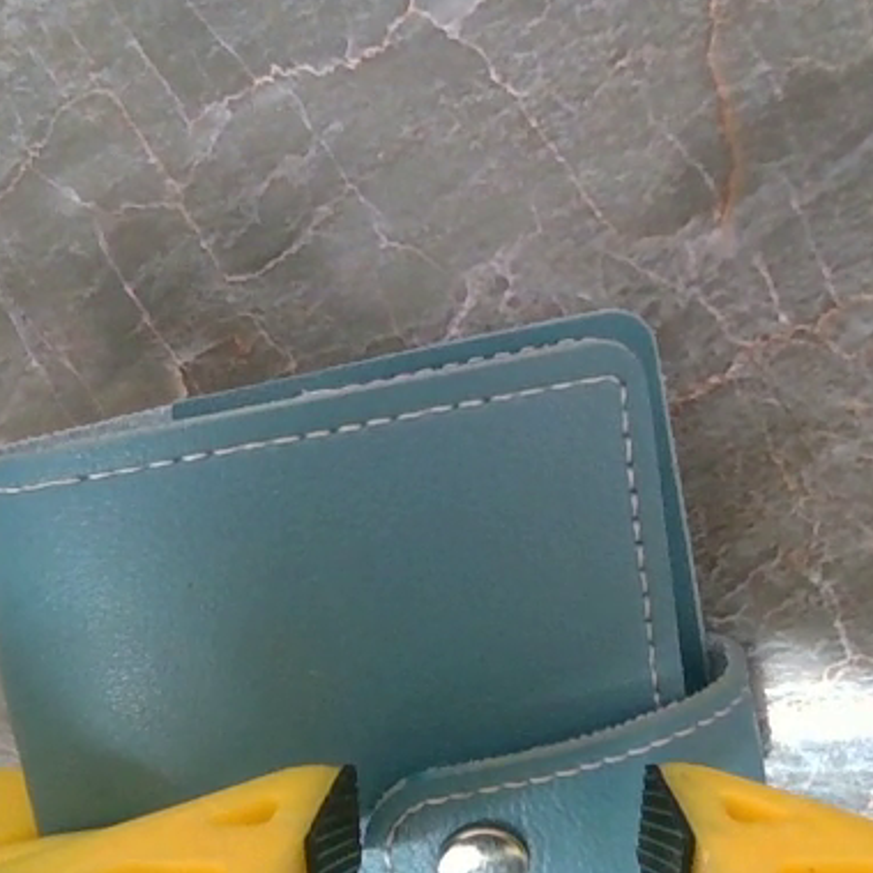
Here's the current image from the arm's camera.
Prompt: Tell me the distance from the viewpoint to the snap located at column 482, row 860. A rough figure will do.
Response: 10 centimeters

